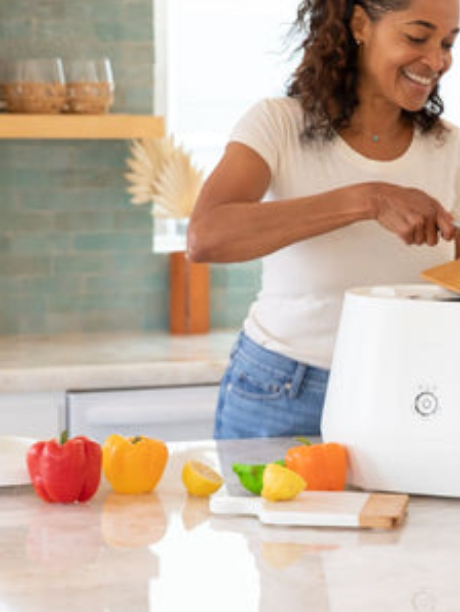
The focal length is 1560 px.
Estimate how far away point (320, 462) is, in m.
1.969
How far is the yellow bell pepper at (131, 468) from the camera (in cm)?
198.5
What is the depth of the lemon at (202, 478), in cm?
195.7
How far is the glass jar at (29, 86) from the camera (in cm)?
372.1
